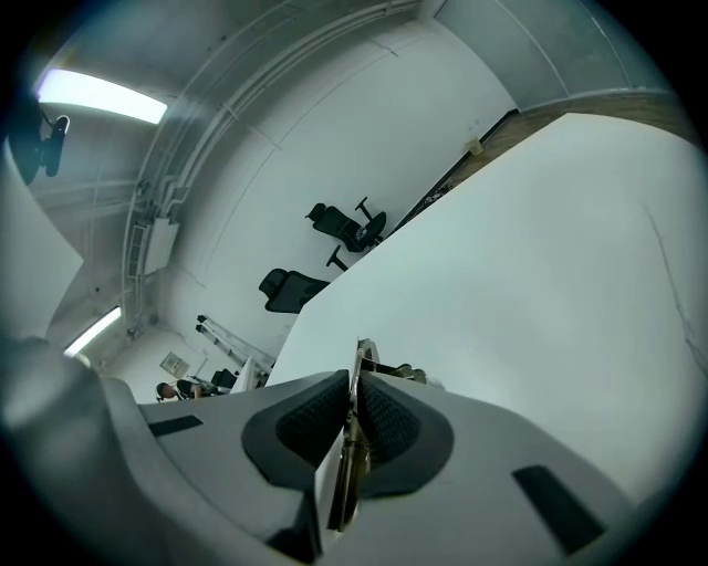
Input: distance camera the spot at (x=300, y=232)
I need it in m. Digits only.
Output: 2.24
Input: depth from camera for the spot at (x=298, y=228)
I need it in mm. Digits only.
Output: 2216
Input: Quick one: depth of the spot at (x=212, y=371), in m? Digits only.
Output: 2.83
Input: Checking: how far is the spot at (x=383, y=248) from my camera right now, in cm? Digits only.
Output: 40
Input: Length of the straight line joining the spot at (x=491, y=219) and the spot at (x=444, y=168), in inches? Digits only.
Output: 113
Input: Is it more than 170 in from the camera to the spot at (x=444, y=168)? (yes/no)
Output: No.
